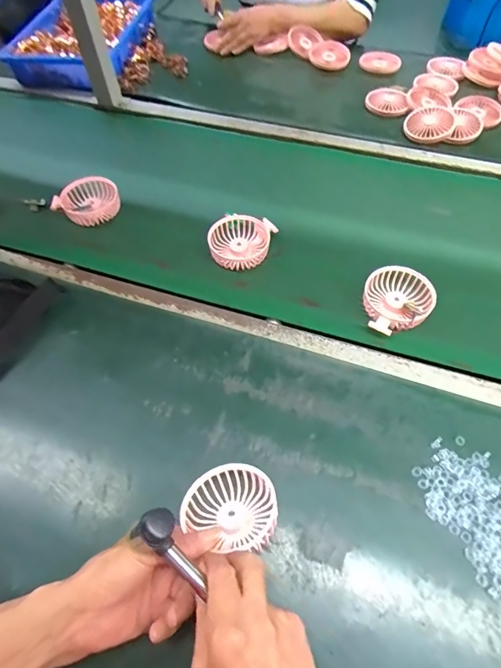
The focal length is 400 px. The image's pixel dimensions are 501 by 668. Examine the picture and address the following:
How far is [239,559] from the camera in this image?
0.309 metres

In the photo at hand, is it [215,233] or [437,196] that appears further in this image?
[437,196]

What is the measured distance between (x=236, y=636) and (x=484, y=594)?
10.23 inches

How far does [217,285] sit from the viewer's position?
737mm

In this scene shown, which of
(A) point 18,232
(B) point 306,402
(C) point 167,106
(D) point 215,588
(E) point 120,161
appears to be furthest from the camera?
(E) point 120,161

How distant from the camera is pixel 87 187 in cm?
66.1

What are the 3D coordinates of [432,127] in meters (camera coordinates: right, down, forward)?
(0.328, -0.373, 0.724)

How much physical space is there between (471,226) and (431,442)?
18.85 inches

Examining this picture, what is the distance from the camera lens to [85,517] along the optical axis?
41.7cm

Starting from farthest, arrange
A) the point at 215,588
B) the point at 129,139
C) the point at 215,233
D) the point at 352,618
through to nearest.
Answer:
the point at 129,139 → the point at 215,233 → the point at 352,618 → the point at 215,588

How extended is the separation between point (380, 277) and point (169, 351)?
0.298 metres

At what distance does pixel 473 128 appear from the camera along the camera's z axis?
71.7 centimetres

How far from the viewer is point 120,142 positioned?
3.265 feet

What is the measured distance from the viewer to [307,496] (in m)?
0.418

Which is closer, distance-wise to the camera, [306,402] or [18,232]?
[306,402]

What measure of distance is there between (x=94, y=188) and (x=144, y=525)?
1.862 feet

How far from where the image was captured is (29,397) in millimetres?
476

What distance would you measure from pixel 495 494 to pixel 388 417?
0.409 feet

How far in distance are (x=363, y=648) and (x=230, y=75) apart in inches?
39.27

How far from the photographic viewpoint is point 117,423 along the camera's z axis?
0.459 metres

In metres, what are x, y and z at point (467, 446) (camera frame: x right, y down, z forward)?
(0.236, 0.122, 0.437)

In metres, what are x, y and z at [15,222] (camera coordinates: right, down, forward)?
(-0.389, -0.185, 0.664)

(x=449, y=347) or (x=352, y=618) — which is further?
(x=449, y=347)
